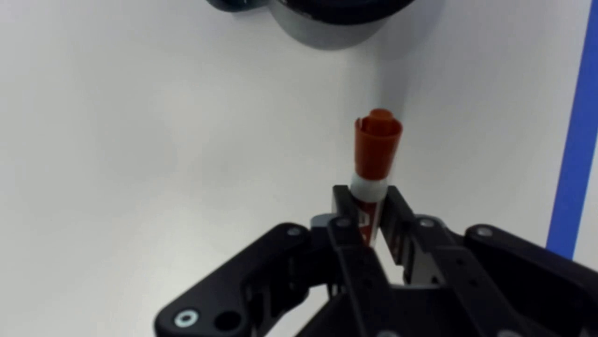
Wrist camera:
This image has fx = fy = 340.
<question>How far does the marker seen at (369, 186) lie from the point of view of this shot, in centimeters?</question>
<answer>Around 15.2 centimeters.</answer>
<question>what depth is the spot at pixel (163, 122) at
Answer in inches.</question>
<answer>Approximately 10.1 inches.</answer>
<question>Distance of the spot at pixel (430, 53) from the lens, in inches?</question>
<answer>It's 10.0 inches away.</answer>
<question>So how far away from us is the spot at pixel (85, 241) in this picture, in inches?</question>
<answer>Somewhere near 10.6 inches.</answer>
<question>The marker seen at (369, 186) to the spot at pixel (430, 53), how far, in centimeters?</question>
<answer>The distance is about 15.3 centimeters.</answer>
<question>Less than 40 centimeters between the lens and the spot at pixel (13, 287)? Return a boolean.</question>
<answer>True</answer>
